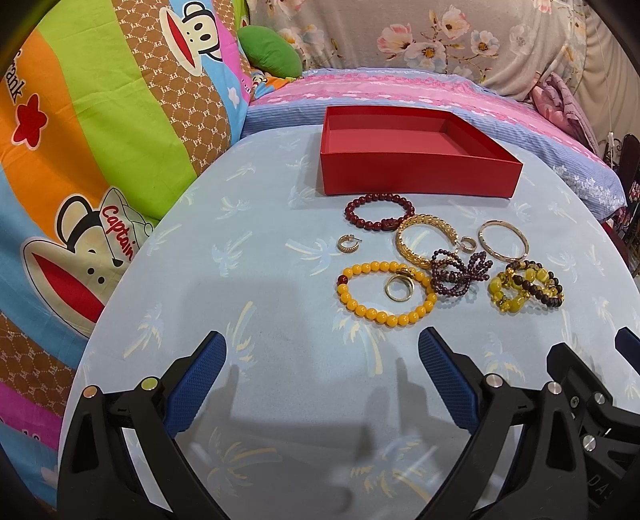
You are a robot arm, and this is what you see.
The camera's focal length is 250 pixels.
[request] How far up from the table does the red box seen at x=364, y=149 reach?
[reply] In this pose, the height of the red box seen at x=364, y=149 is 2 in.
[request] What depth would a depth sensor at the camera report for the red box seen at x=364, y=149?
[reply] The distance between the camera and the red box seen at x=364, y=149 comes out to 13 in.
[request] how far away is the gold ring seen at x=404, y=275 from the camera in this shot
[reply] From the viewpoint of this photo, the gold ring seen at x=404, y=275 is 7 in away.
